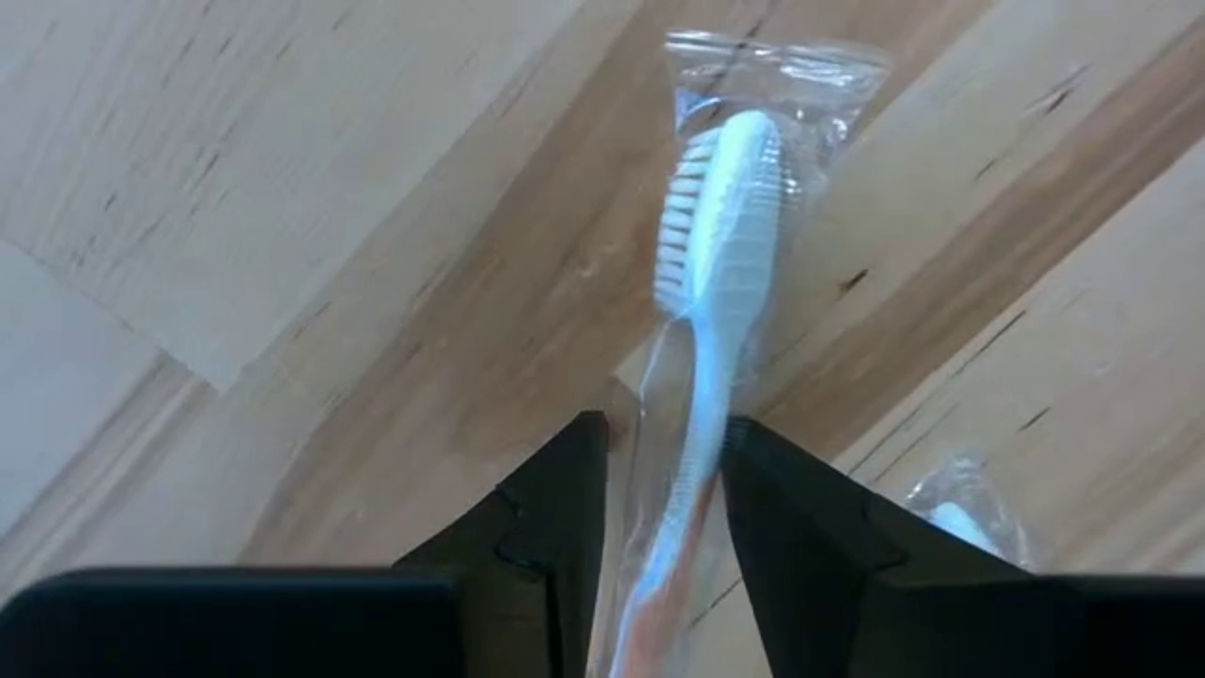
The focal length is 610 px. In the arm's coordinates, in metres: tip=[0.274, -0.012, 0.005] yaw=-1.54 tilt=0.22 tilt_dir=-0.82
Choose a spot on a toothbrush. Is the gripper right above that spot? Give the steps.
Toothbrush: pixel (718, 238)
Going straight down, the gripper lands at: (661, 449)
Offset right in the image ~ 0.006 m
Offset up in the image ~ 0.038 m
Image right, in the arm's axes = (cos(yaw), sin(yaw)) = (cos(-1.54), sin(-1.54)) = (0.031, -1.000)
Image up, in the arm's axes = (-sin(yaw), cos(yaw)) = (1.000, 0.031)
Move = offset right * image right + offset up * image up = 0.006 * (0.031, -1.000) + 0.038 * (1.000, 0.031) = (0.038, -0.005) m
Goal = tip + move = (0.274, -0.012) + (0.038, -0.005) = (0.312, -0.017) m
Distance to move = sqrt(0.038**2 + (-0.005)**2) = 0.038 m
Lined up (within 0.02 m)? 0.038 >= 0.02, so no
